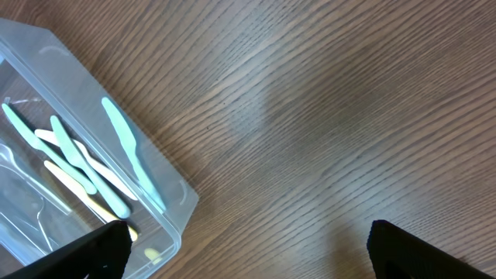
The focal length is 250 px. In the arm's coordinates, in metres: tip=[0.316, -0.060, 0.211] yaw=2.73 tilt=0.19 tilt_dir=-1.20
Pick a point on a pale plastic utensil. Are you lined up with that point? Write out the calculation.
Pale plastic utensil: pixel (45, 135)
Where the gripper would land: (270, 115)
Error right in the picture ≈ -0.317 m
Error up in the picture ≈ -0.039 m
Picture right, in the arm's axes = (cos(yaw), sin(yaw)) = (cos(2.73), sin(2.73)) = (-0.916, 0.400)
Picture up, in the arm's axes = (-sin(yaw), cos(yaw)) = (-0.400, -0.916)
Move = error right × picture right + error up × picture up = -0.317 × (-0.916, 0.400) + (-0.039) × (-0.400, -0.916) = (0.306, -0.091) m
Target = tip + move = (0.316, -0.060) + (0.306, -0.091) = (0.622, -0.151) m
Distance to move = √(0.306² + (-0.091)²) = 0.319 m
Lined up (within 0.02 m)? 0.319 ≥ 0.02, so no
